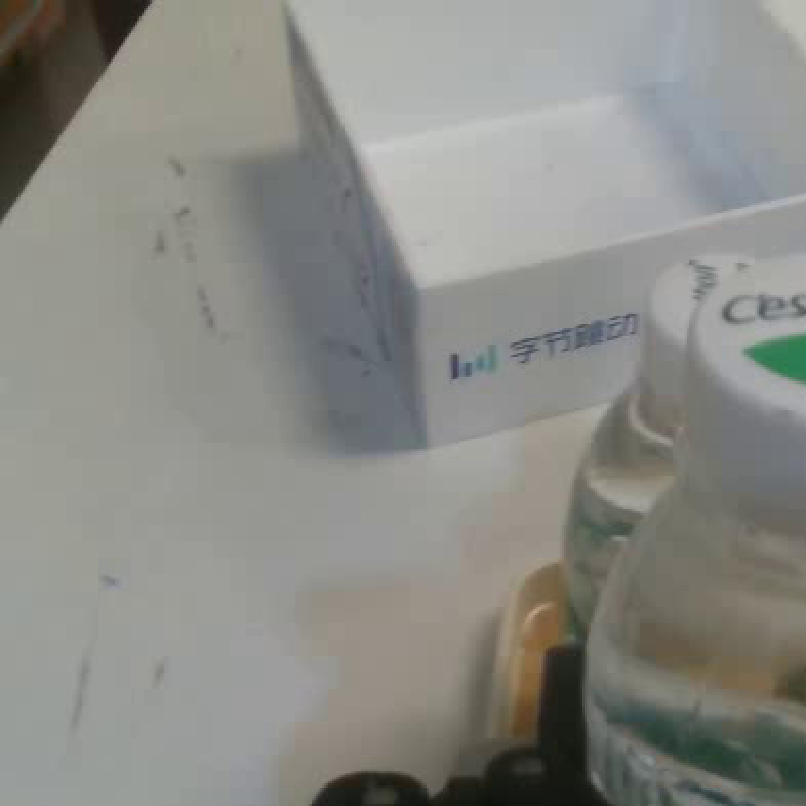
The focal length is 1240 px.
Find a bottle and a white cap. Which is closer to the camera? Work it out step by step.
Bottle: pixel (786, 675), depth ≈ 14.7 cm
White cap: pixel (686, 281), depth ≈ 25.2 cm
Depths: 14.7 < 25.2
Closer to the camera: bottle
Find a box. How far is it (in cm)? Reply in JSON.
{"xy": [517, 158], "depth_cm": 59.1}
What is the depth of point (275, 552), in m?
0.441
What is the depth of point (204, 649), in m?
0.415
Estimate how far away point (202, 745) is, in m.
0.393
